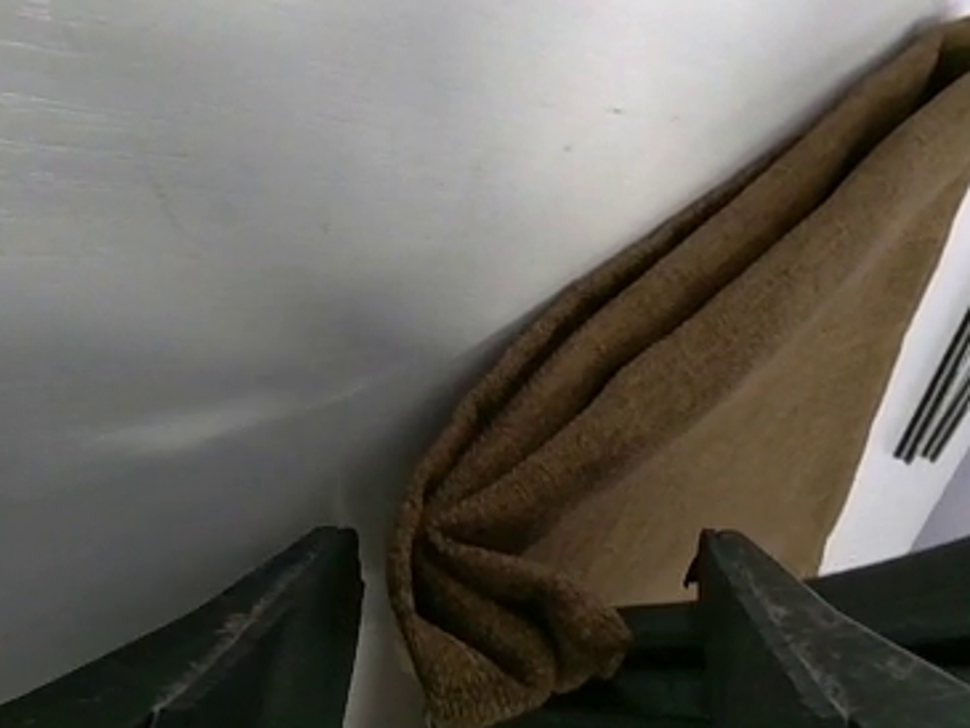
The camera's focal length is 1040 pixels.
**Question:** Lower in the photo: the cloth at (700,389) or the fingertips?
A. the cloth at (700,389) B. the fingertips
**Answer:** B. the fingertips

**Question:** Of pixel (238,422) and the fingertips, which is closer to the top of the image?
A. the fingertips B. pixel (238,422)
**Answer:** B. pixel (238,422)

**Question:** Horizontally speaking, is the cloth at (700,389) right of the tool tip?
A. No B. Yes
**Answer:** B. Yes

